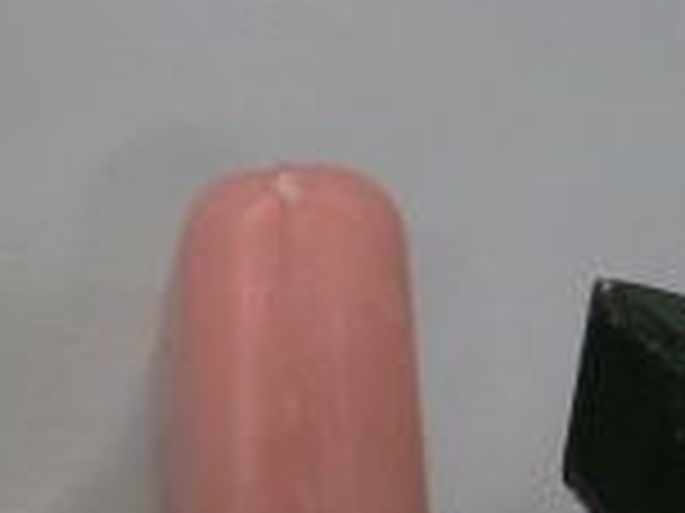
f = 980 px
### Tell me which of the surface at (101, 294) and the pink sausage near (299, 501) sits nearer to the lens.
the pink sausage near (299, 501)

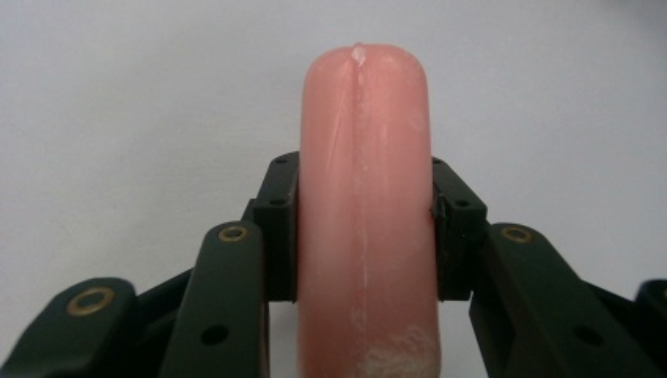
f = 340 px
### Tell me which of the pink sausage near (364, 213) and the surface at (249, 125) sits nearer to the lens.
the pink sausage near (364, 213)

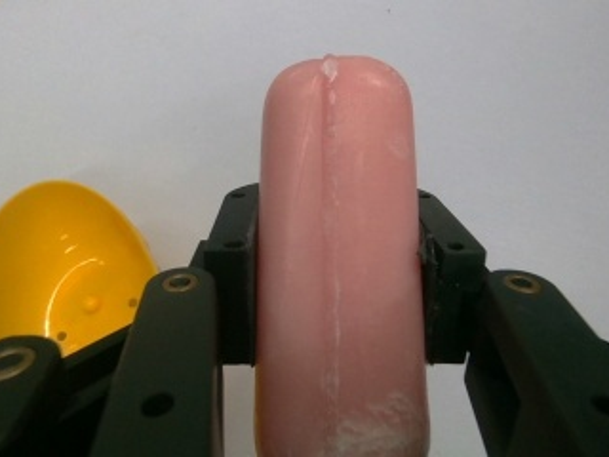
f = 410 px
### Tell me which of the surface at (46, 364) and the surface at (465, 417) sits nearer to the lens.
the surface at (46, 364)

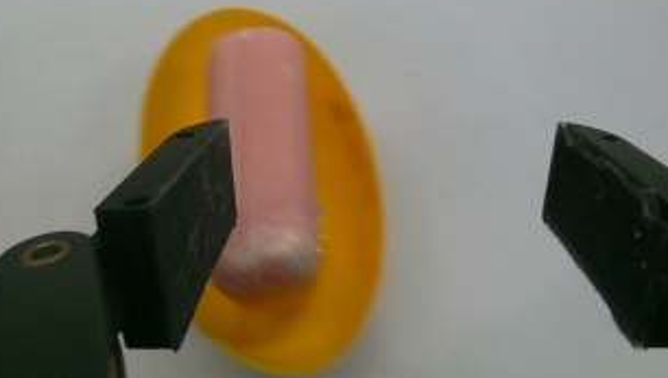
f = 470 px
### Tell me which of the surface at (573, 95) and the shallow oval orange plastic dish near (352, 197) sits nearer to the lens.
the shallow oval orange plastic dish near (352, 197)

